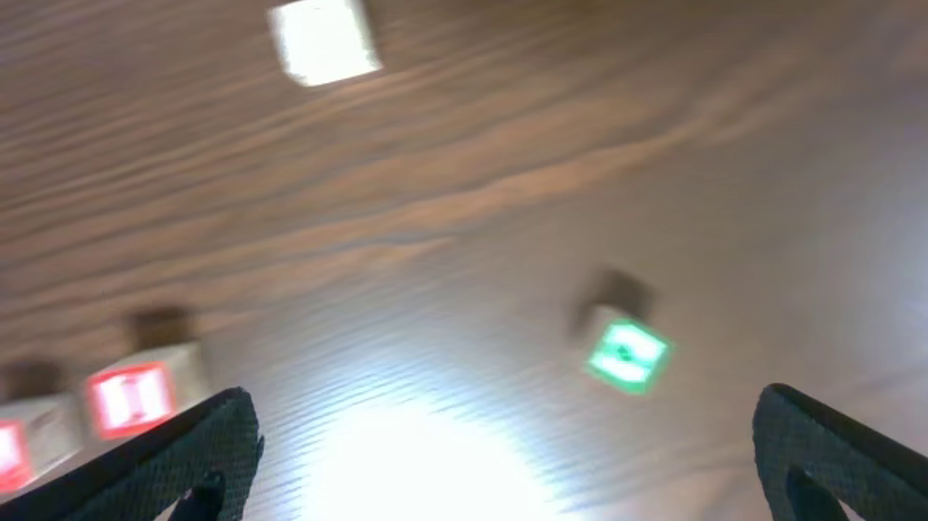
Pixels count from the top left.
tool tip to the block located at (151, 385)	20.5cm
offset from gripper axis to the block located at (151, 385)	15.5cm to the left, then 8.2cm down
